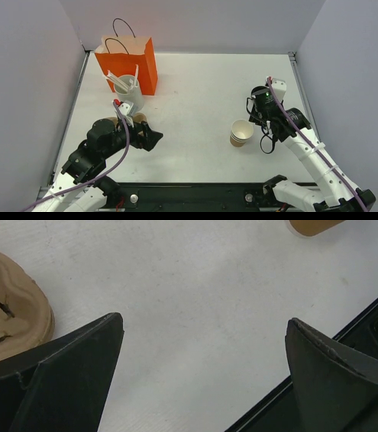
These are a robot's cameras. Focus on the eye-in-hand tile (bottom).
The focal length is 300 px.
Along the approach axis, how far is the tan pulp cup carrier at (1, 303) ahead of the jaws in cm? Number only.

7.9

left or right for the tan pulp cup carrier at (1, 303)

left

